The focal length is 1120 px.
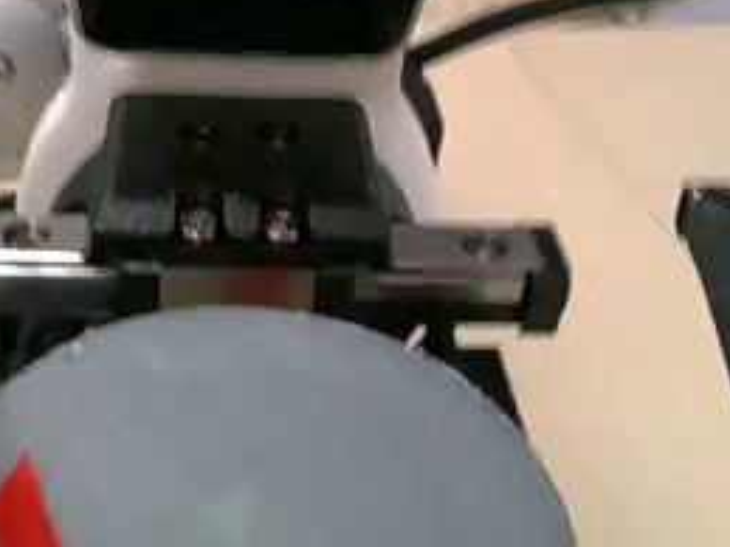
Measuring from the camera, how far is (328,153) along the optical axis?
14.2 cm

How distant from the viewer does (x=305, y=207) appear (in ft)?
0.442

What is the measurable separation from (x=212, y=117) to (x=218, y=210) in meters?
0.018

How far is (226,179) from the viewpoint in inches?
5.37

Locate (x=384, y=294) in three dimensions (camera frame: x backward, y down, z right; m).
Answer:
(-0.139, 0.002, 0.002)

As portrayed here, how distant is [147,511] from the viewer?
7.8 cm

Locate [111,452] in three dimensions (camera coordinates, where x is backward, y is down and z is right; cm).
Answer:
(-8.3, 1.3, -1.9)

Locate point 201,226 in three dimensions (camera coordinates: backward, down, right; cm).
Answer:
(-13.1, -0.6, -2.0)

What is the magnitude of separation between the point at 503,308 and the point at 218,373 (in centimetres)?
6.2

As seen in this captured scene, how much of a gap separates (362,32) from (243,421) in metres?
0.070

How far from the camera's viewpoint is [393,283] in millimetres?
138

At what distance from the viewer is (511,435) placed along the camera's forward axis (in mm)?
92

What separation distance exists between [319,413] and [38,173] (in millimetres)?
99

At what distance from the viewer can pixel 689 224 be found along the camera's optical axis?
107 mm

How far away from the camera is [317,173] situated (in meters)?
0.139

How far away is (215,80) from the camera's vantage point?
0.483 feet
